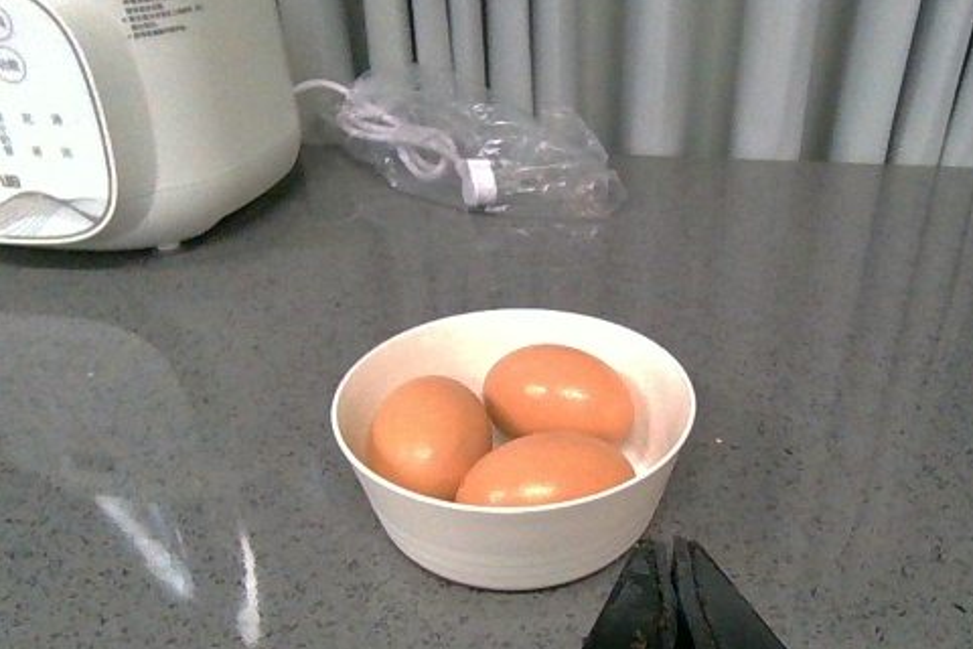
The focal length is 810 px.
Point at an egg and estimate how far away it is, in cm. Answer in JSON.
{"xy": [556, 465], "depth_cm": 24.0}
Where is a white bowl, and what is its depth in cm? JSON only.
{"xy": [538, 546], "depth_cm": 23.1}
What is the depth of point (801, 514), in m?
0.29
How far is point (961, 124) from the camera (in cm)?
65.4
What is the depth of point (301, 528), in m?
0.28
